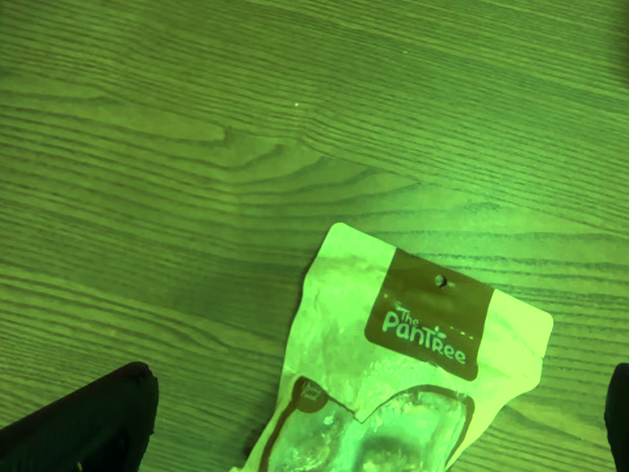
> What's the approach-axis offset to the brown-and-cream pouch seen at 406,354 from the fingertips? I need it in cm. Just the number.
11.9
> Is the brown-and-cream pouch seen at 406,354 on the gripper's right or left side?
right
